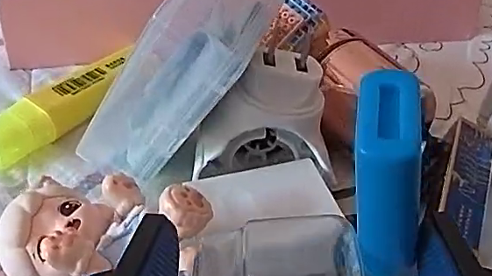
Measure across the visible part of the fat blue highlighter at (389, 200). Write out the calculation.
True size ≈ 1.3 cm
Edges: (357, 199), (419, 202)
Size in the image = √((419 − 357)² + (202 − 199)²) = 62 px
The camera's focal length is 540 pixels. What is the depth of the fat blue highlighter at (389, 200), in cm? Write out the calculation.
Distance from the camera = focal length × true size ÷ size in the image = 540 × 1.3 ÷ 62 = 11.3 cm
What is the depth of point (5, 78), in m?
0.26
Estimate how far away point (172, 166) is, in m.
0.20
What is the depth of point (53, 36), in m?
0.26
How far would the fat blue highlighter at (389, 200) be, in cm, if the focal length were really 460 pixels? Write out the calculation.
Distance from the camera = focal length × true size ÷ size in the image = 460 × 1.3 ÷ 62 = 9.6 cm
